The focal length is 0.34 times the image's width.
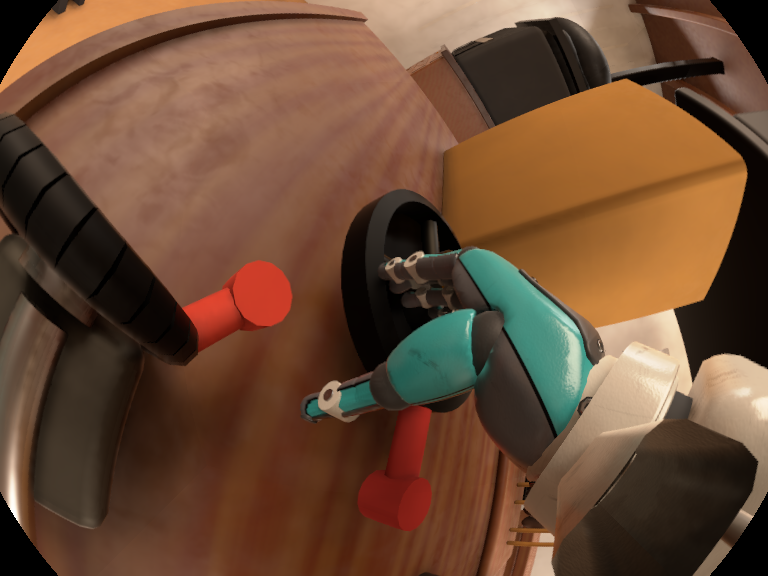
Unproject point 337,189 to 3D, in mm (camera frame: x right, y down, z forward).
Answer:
(-49, -104, 260)

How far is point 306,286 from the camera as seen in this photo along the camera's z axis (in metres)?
0.203

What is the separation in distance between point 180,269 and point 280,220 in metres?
0.091

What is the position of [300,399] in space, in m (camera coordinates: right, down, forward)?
(-0.061, 0.081, 0.172)

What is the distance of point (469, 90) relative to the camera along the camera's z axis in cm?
156.9

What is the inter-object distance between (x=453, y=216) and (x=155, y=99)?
452mm

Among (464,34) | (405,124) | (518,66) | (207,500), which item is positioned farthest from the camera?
(464,34)

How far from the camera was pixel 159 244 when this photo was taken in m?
0.116

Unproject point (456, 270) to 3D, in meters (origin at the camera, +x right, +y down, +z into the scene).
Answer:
(0.023, -0.005, 0.079)

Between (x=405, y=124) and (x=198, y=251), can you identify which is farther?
(x=405, y=124)

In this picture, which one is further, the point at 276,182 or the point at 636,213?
the point at 636,213

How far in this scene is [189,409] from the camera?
110 millimetres

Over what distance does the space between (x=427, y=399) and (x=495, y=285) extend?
3.4 centimetres

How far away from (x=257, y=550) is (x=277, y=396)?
0.403 feet

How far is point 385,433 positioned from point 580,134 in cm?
56.7

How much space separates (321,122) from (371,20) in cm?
408.1

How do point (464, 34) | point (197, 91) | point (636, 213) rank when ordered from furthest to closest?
point (464, 34) > point (636, 213) > point (197, 91)

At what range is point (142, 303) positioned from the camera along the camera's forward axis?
3.8 centimetres

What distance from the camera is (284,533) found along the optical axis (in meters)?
0.120

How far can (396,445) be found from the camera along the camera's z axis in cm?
13.9

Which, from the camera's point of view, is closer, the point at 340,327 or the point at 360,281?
the point at 360,281

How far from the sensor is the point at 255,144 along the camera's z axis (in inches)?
7.33

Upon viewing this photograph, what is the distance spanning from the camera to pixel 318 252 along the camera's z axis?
0.725ft
